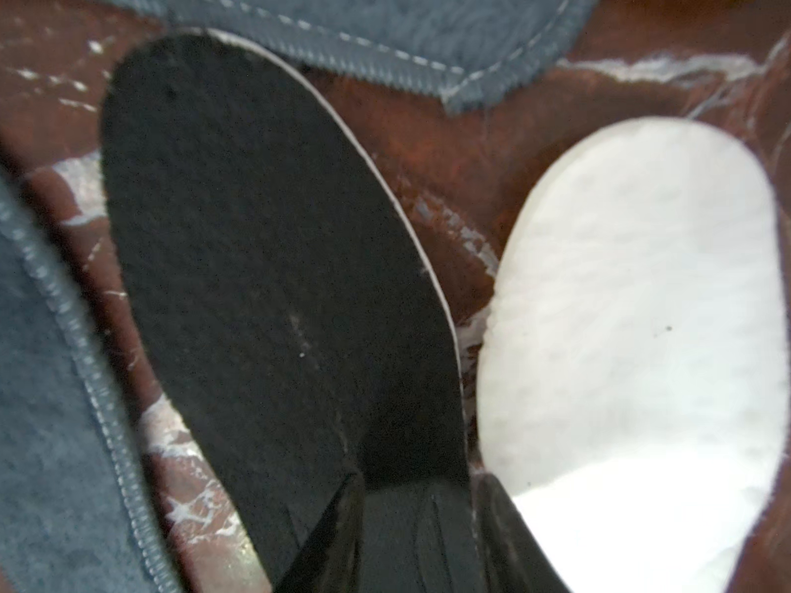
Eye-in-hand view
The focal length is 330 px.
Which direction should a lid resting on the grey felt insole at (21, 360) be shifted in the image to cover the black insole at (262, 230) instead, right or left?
right
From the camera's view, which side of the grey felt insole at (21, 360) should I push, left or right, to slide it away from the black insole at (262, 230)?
right
